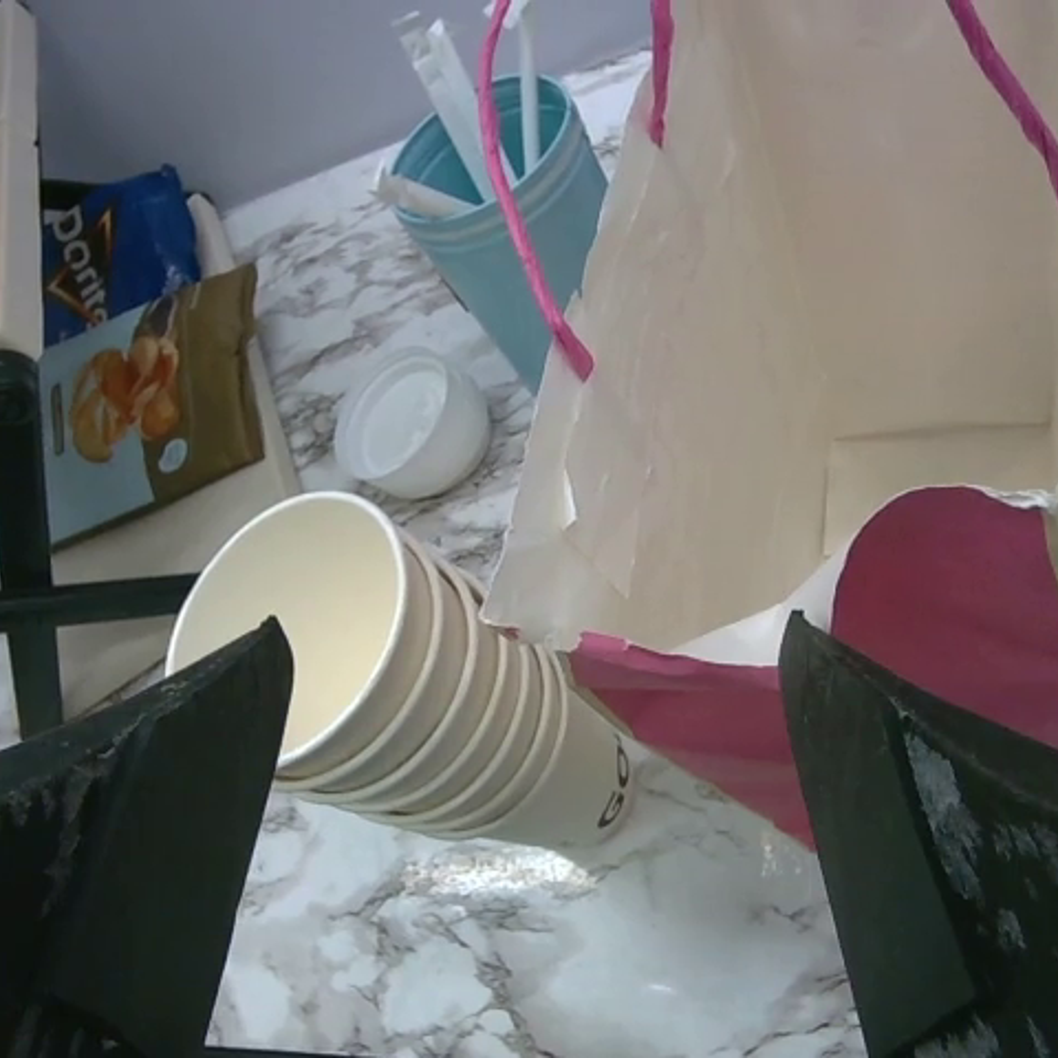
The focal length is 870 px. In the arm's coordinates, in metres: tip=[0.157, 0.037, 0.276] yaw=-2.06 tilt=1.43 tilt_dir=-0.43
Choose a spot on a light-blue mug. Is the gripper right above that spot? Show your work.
Light-blue mug: pixel (558, 197)
Where the gripper would land: (598, 702)
Offset right in the image ~ -0.052 m
Offset up in the image ~ 0.301 m
Image right, in the arm's axes = (cos(yaw), sin(yaw)) = (cos(-2.06), sin(-2.06)) = (-0.470, -0.883)
Image up, in the arm's axes = (-sin(yaw), cos(yaw)) = (0.883, -0.470)
Move = offset right * image right + offset up * image up = -0.052 * (-0.470, -0.883) + 0.301 * (0.883, -0.470) = (0.290, -0.096) m
Goal = tip + move = (0.157, 0.037) + (0.290, -0.096) = (0.447, -0.059) m
Length of the move = sqrt(0.290**2 + (-0.096)**2) = 0.305 m
Lined up (within 0.02 m)? 0.305 >= 0.02, so no
